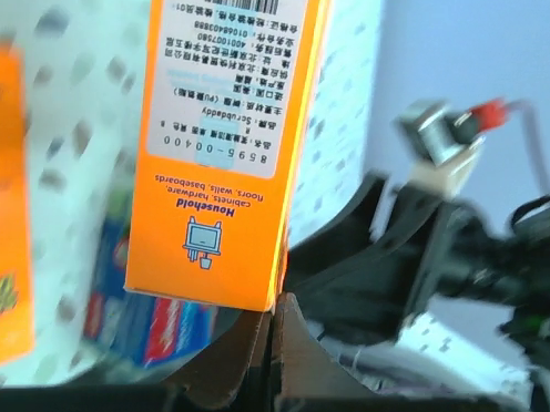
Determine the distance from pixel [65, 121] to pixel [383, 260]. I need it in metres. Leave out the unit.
0.215

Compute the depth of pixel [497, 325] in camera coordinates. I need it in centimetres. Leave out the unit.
71.7

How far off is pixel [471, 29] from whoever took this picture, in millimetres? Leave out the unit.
657

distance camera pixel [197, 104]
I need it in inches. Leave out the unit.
4.1

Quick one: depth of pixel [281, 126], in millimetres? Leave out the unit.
104

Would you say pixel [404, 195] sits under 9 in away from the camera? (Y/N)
N

